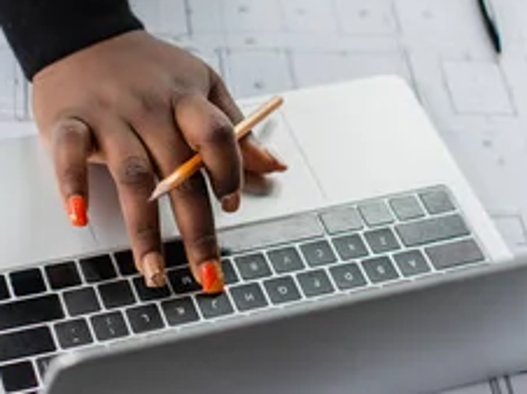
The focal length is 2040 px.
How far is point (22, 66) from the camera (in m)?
1.218
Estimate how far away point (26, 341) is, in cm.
108.8
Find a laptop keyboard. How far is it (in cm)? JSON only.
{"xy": [248, 280], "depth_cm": 112.8}
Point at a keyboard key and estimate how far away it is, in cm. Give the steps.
Position in the image: (271, 234)
Opposite edges: (220, 243), (320, 224)
Span in pixels = √((320 - 220)² + (243 - 224)²) = 102 px
Physical span ≈ 5.8 cm
Distance = focal length · physical span / span in pixels = 2040 · 5.8 / 102 = 116.0 cm
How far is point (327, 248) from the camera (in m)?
1.152
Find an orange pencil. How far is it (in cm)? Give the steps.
Position in the image: (199, 159)
Opposite edges: (150, 199), (280, 99)
Span in pixels = √((280 - 150)² + (199 - 99)²) = 164 px
Physical span ≈ 9.2 cm
Distance = focal length · physical span / span in pixels = 2040 · 9.2 / 164 = 114.4 cm
